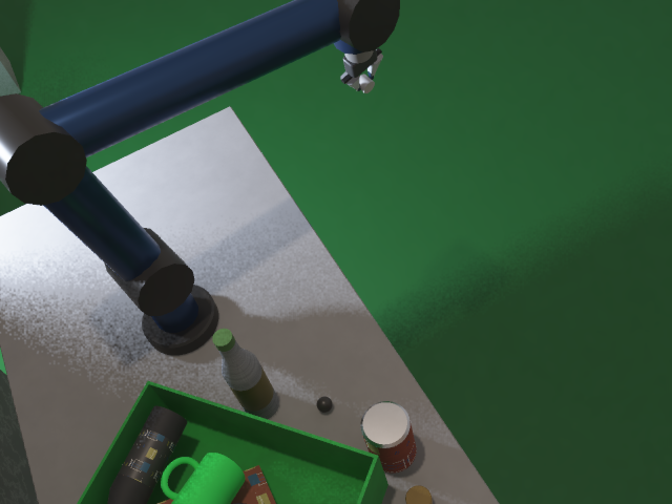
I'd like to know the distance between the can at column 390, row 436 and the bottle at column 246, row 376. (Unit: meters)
0.24 meters
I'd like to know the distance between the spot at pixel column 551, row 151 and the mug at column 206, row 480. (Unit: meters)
1.96 meters
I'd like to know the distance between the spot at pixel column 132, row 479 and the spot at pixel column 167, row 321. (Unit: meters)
0.30 meters
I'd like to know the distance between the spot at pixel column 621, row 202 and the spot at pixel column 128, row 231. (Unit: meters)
1.83 meters
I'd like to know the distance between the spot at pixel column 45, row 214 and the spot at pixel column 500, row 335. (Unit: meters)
1.33 meters
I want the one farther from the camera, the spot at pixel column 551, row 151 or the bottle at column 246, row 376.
the spot at pixel column 551, row 151
